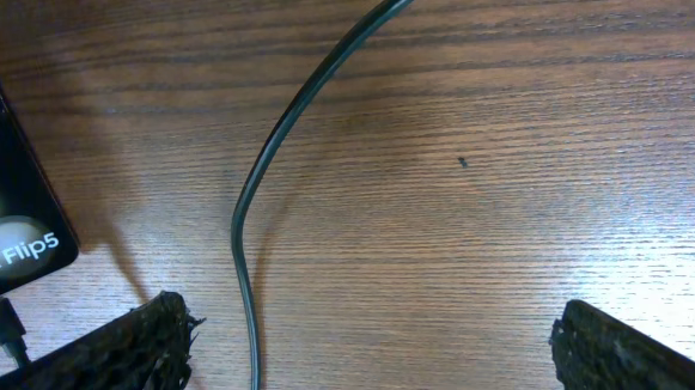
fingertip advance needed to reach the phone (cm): 7.7
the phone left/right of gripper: left
